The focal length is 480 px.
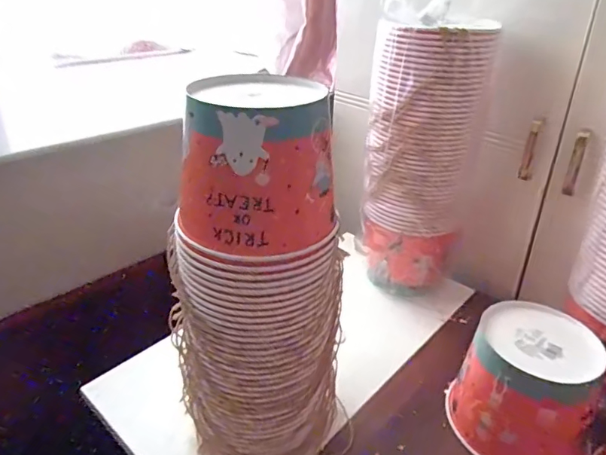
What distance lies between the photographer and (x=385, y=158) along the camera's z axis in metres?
0.73

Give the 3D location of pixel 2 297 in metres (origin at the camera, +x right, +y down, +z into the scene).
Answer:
(-0.489, 0.113, 0.781)

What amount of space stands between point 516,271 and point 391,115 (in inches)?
15.37

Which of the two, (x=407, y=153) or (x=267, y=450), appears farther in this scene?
(x=407, y=153)

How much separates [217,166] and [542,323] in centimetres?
44.8

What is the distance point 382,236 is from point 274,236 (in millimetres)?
418

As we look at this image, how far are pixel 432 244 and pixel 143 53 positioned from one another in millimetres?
1385

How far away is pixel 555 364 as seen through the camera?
1.730ft

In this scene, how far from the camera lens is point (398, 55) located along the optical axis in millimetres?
645

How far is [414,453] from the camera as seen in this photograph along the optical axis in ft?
1.89

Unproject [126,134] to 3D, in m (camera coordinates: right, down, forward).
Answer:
(-0.323, -0.171, 0.858)

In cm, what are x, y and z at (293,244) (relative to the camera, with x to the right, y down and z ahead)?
(-0.8, 1.5, 44.2)

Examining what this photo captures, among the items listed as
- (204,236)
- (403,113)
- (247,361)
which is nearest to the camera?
(204,236)

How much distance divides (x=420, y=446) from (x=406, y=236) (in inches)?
12.73

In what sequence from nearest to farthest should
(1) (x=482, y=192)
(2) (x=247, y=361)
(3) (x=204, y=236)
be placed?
1. (3) (x=204, y=236)
2. (2) (x=247, y=361)
3. (1) (x=482, y=192)

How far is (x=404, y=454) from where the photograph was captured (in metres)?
0.58

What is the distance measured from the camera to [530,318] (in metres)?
0.60

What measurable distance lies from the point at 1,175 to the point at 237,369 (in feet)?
1.40

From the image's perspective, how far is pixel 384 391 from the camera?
2.139 ft

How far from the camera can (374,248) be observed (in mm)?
832

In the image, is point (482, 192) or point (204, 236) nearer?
point (204, 236)

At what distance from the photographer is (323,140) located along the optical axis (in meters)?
0.43
